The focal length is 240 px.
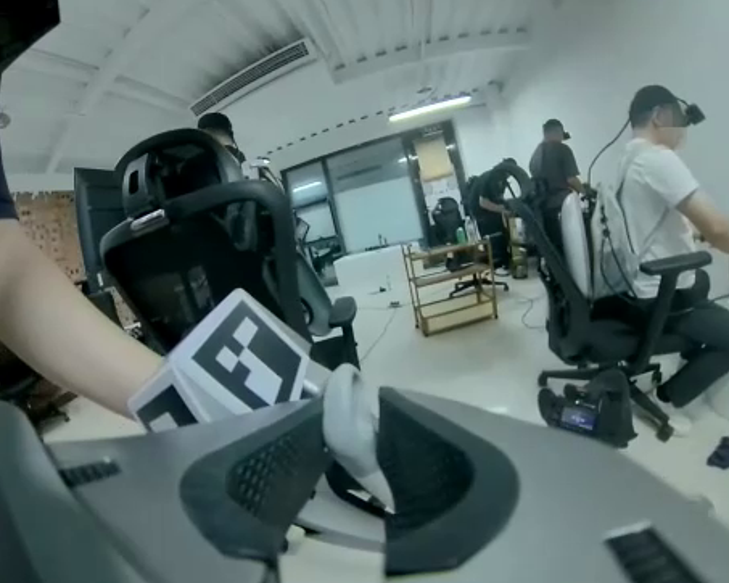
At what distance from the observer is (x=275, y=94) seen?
201.4 cm

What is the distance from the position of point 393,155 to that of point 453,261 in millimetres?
2305

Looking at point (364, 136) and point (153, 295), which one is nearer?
point (153, 295)

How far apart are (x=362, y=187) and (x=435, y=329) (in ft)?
9.454

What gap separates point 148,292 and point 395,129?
164.03 inches

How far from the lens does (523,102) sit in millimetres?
2445

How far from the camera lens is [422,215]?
376.8cm

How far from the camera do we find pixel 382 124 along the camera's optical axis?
3.508m

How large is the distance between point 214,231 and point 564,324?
1.112 meters

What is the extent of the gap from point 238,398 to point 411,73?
3.808m

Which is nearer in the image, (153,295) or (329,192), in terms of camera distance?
(153,295)

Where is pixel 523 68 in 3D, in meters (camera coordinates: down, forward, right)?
(-2.825, 2.089, 2.139)

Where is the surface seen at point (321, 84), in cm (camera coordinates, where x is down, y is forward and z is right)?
(-220.8, 204.5, -44.8)

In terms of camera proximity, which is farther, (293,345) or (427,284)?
(427,284)

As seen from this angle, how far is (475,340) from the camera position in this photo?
1733 mm

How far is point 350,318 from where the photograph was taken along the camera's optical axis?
0.758 meters

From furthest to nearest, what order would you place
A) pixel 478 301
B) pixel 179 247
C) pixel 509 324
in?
1. pixel 478 301
2. pixel 509 324
3. pixel 179 247

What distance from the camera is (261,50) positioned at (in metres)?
1.552

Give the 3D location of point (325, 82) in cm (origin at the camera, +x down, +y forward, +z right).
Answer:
(-221.9, 203.7, -39.4)

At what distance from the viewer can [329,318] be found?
0.773 metres

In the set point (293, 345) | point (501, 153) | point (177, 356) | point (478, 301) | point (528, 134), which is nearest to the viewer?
point (177, 356)

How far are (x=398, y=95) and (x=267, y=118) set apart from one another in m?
1.995

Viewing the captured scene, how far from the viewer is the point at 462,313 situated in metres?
2.098
